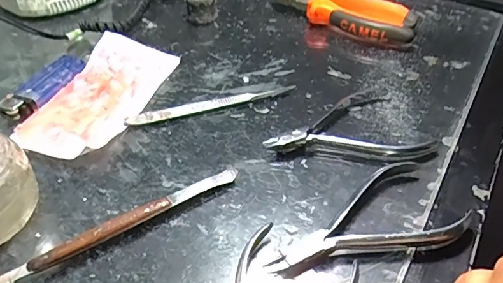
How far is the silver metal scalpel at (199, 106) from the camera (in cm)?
35.0
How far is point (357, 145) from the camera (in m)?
0.33
